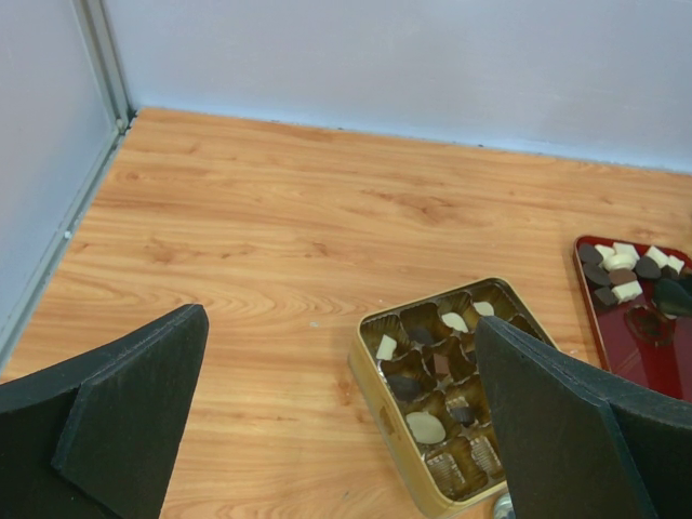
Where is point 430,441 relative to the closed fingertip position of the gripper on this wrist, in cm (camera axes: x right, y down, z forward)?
(7.6, 13.9, 25.5)

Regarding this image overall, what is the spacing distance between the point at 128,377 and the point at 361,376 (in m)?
0.370

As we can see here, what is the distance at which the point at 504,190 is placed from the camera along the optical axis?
67.8cm

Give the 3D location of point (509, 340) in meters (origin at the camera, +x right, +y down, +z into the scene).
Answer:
(0.042, 0.021, 0.119)

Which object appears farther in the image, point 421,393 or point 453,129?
point 453,129

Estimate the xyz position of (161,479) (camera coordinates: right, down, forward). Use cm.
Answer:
(-4.6, 5.5, 11.4)

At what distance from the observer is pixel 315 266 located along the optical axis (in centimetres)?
54.9

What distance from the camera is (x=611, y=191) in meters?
0.709

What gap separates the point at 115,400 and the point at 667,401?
0.103m

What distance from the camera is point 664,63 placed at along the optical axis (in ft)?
2.134

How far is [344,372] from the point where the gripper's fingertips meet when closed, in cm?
33.3

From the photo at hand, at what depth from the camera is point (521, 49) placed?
64.0 cm

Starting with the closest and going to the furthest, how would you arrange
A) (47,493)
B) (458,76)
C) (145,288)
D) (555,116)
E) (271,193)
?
(47,493)
(145,288)
(271,193)
(458,76)
(555,116)

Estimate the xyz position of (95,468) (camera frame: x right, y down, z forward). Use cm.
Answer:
(-4.6, 3.8, 8.3)

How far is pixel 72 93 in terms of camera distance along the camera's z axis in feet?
1.947

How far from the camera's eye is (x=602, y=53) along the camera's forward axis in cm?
64.2

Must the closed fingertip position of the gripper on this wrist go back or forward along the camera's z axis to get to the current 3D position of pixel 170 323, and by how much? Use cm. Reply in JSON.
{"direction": "back", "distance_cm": 2.8}

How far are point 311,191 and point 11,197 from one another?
34.1 centimetres

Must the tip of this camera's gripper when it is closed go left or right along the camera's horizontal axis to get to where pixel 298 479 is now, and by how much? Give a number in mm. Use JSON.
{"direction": "left", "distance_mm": 39}

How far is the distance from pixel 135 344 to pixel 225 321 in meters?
0.394

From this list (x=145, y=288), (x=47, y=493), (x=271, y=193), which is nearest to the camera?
(x=47, y=493)

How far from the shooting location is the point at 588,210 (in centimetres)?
67.5

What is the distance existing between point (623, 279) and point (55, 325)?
25.25 inches

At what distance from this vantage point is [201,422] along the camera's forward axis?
0.421 m

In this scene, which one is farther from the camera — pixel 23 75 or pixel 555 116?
pixel 555 116

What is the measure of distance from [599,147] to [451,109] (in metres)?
0.259

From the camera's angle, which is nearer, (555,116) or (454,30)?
(454,30)
